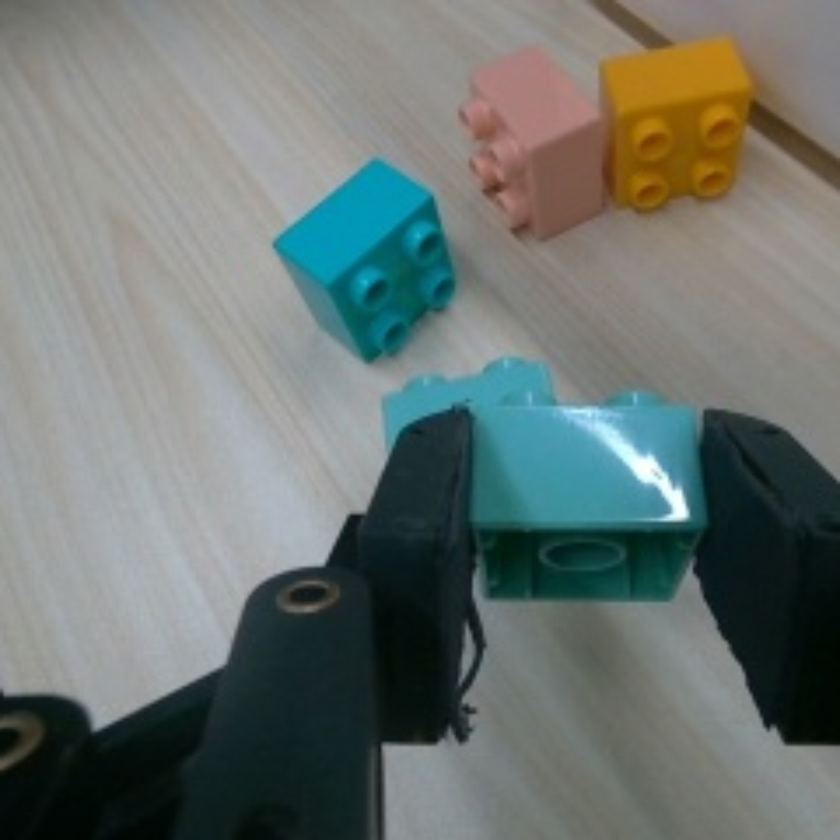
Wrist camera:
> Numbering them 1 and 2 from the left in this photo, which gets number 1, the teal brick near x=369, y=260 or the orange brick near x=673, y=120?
The teal brick.
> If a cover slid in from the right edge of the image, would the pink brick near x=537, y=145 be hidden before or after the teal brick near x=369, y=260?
Before.
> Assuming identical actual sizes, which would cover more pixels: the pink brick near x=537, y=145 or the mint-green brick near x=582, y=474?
The mint-green brick.
